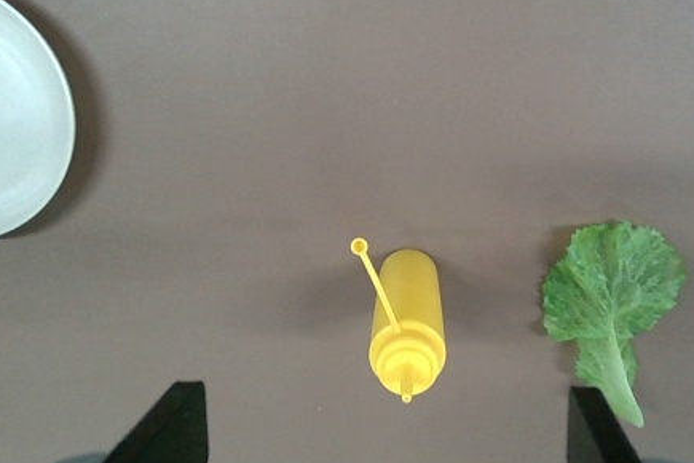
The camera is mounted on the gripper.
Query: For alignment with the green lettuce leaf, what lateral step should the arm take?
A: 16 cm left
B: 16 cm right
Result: B: 16 cm right
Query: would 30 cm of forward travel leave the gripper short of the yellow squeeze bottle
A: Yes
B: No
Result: B: No
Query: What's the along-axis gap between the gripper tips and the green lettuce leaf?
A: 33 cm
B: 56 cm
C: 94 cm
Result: A: 33 cm
